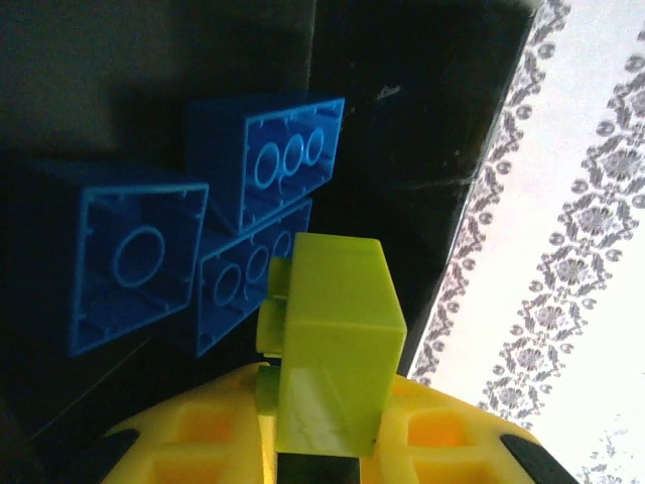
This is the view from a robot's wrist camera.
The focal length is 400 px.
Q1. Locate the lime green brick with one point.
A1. x=332, y=332

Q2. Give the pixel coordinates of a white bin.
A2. I can't spot any white bin.

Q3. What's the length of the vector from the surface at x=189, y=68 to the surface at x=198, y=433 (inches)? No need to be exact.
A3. 3 inches

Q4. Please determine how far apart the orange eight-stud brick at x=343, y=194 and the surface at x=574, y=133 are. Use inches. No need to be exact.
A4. I can't see the orange eight-stud brick here.

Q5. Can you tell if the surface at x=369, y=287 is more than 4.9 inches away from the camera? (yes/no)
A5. No

